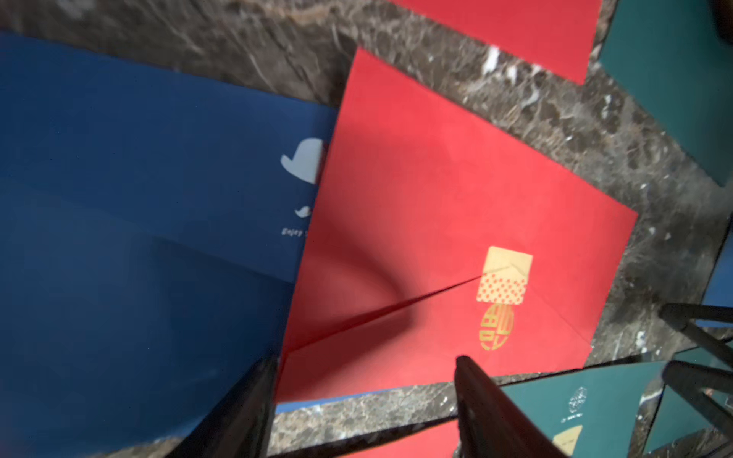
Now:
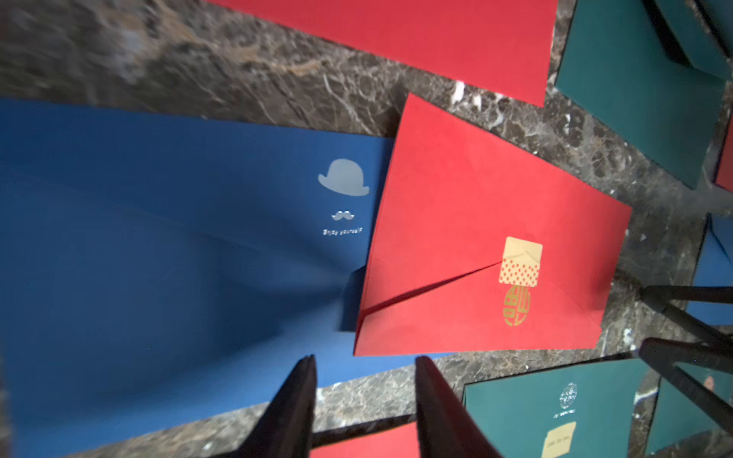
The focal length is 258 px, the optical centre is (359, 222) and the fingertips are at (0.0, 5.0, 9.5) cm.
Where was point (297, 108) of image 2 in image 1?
[299, 67]
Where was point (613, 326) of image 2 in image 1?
[628, 329]
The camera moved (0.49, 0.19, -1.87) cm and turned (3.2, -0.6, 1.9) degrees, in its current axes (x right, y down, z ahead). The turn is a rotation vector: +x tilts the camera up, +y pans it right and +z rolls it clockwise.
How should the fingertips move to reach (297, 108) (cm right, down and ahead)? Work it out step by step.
Match in image 1: (299, 67)
Lens distortion: small
With the camera's turn undone = (299, 67) rotated by (-3.2, 0.6, -1.9) degrees = (299, 88)
Shift in y = 88 - 108 = -20 px
Pixels from centre = 88 - 222 = -134 px
Depth = (focal length * move down - pixels from centre * move ahead) / shift = (258 * 0.19 - (-134) * (-1.87)) / (-20) = (49.02 - 250.58) / (-20) = -201.56 / (-20) = 10.1 cm
Right of the camera: about -2.4 cm
Down from the camera: about -4.2 cm
Offset = (right, down, depth) - fingertips = (-2.4, -4.2, 10.1) - (0.0, 5.0, 9.5) = (-2.4, -9.2, 0.6) cm
Would closing now pinch that exact spot? no
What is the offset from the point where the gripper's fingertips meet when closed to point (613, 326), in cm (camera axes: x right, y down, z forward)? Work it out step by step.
Match in image 1: (628, 329)
Lens distortion: small
With the camera's turn undone = (628, 329) rotated by (-3.2, 0.6, -1.9) degrees = (644, 338)
Shift in x = 644 - 613 = 31 px
Pixels from centre = 644 - 359 = 285 px
Depth = (focal length * move right - pixels from centre * move ahead) / shift = (258 * 0.49 - 285 * (-1.87)) / 31 = (126.42 - (-532.95)) / 31 = 659.37 / 31 = 21.3 cm
Right of the camera: about 21.1 cm
Down from the camera: about 8.1 cm
Offset = (right, down, depth) - fingertips = (21.1, 8.1, 21.3) - (0.0, 5.0, 9.5) = (21.1, 3.1, 11.8) cm
Would closing now pinch that exact spot? no
